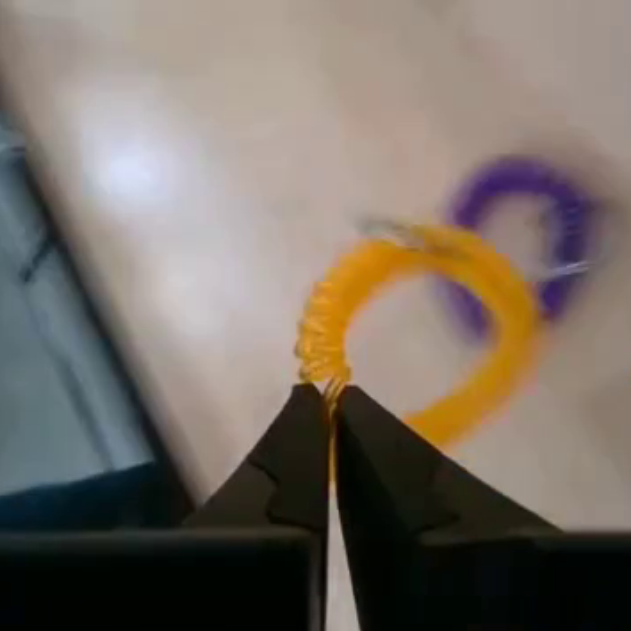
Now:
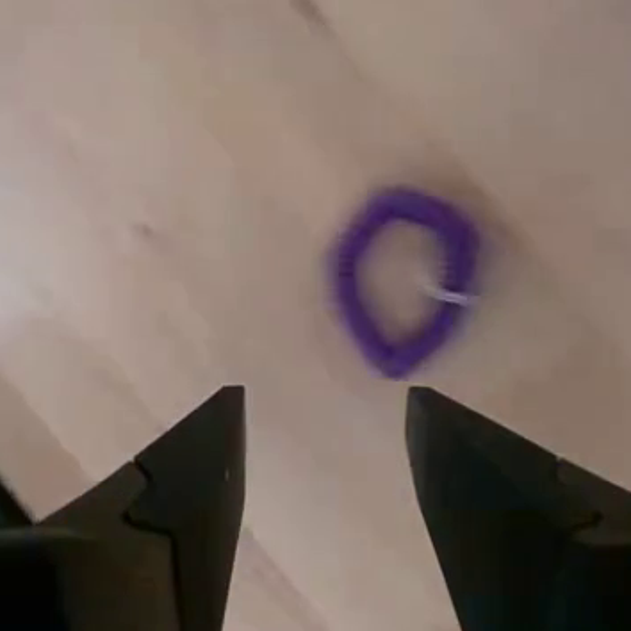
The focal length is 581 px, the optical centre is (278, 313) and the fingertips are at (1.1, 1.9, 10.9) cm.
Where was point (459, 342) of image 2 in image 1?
[573, 316]
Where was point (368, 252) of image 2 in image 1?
[481, 222]
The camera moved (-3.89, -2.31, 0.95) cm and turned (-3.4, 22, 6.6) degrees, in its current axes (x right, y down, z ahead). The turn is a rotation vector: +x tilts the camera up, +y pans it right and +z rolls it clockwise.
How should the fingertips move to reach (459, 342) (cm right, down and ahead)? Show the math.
Same point in image 1: (573, 316)
Lens distortion: small
With the camera's turn undone = (573, 316) rotated by (3.4, -22, -6.6) degrees = (326, 264)
Shift in x = 326 − 459 = -133 px
Pixels from centre = 326 − 278 = 48 px
Depth = (focal length × move right − pixels from centre × move ahead) ÷ shift = (581 × (-3.89) − 48 × 0.95) ÷ (-133) = (-2260.09 − 45.6) ÷ (-133) = -2305.69 ÷ (-133) = 17.3 cm
Right of the camera = (x − centre x) × depth ÷ focal length = (459 − 278) × 17.3 ÷ 581 = 5.4 cm
Down from the camera = (y − centre y) × depth ÷ focal length = (342 − 313) × 17.3 ÷ 581 = 0.9 cm
Offset = (right, down, depth) − fingertips = (5.4, 0.9, 17.3) − (1.1, 1.9, 10.9) = (4.3, -1.0, 6.4) cm
Between the fingers? no
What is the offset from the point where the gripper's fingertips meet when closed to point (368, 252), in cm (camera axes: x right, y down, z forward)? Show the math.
Same point in image 1: (481, 222)
Lens distortion: small
With the camera's turn undone = (481, 222) rotated by (3.4, -22, -6.6) degrees = (238, 182)
Shift in x = 238 − 368 = -130 px
Pixels from centre = 238 − 278 = -40 px
Depth = (focal length × move right − pixels from centre × move ahead) ÷ shift = (581 × (-3.89) − (-40) × 0.95) ÷ (-130) = (-2260.09 − (-38)) ÷ (-130) = -2222.09 ÷ (-130) = 17.1 cm
Right of the camera = (x − centre x) × depth ÷ focal length = (368 − 278) × 17.1 ÷ 581 = 2.6 cm
Down from the camera = (y − centre y) × depth ÷ focal length = (252 − 313) × 17.1 ÷ 581 = -1.8 cm
Offset = (right, down, depth) − fingertips = (2.6, -1.8, 17.1) − (1.1, 1.9, 10.9) = (1.5, -3.7, 6.2) cm
Between the fingers? no
